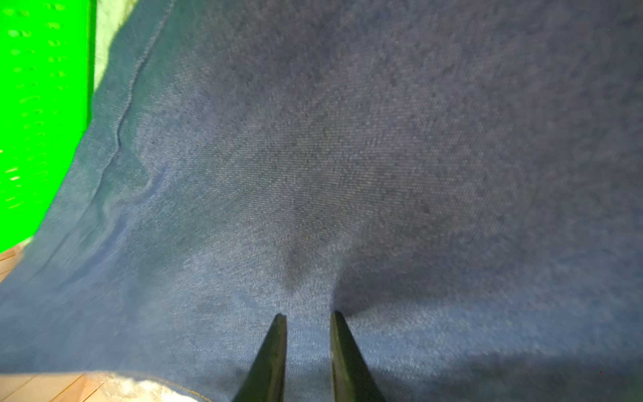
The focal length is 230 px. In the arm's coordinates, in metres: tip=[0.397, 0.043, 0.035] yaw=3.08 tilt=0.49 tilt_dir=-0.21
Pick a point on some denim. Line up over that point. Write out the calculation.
Denim: at (385, 161)
Going straight down, the gripper lands at: (314, 307)
Error right in the image ~ 0.022 m
Error up in the image ~ 0.064 m
Image right, in the arm's axes = (cos(yaw), sin(yaw)) = (cos(3.08), sin(3.08)) = (-0.998, 0.062)
Image up, in the arm's axes = (-sin(yaw), cos(yaw)) = (-0.062, -0.998)
Move = error right * image right + error up * image up = 0.022 * (-0.998, 0.062) + 0.064 * (-0.062, -0.998) = (-0.026, -0.063) m
New position = tip + move = (0.397, 0.043) + (-0.026, -0.063) = (0.371, -0.020) m
Length of the move = sqrt((-0.026)**2 + (-0.063)**2) = 0.068 m
Lined up before the move (within 0.02 m)? 0.068 >= 0.02, so no
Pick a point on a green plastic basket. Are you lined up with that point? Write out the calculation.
Green plastic basket: at (48, 31)
Going straight down, the gripper lands at: (314, 307)
Error right in the image ~ -0.128 m
Error up in the image ~ 0.108 m
Image right, in the arm's axes = (cos(yaw), sin(yaw)) = (cos(3.08), sin(3.08)) = (-0.998, 0.062)
Image up, in the arm's axes = (-sin(yaw), cos(yaw)) = (-0.062, -0.998)
Move = error right * image right + error up * image up = -0.128 * (-0.998, 0.062) + 0.108 * (-0.062, -0.998) = (0.121, -0.116) m
New position = tip + move = (0.397, 0.043) + (0.121, -0.116) = (0.518, -0.073) m
Length of the move = sqrt(0.121**2 + (-0.116)**2) = 0.168 m
Lined up (within 0.02 m)? 0.168 >= 0.02, so no
